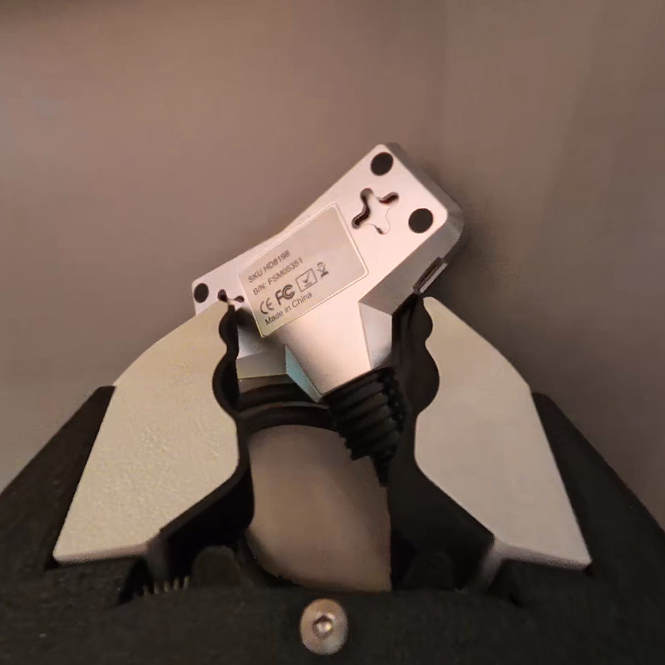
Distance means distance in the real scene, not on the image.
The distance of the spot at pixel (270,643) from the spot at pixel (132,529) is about 2.8 centimeters.
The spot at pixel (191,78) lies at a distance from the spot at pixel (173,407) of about 12.1 centimeters.
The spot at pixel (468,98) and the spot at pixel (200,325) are 11.2 centimeters apart.
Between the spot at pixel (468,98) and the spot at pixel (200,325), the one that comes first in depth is the spot at pixel (200,325).
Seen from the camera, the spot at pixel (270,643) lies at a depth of 4.8 centimeters.
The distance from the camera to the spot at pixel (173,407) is 8.5 centimeters.
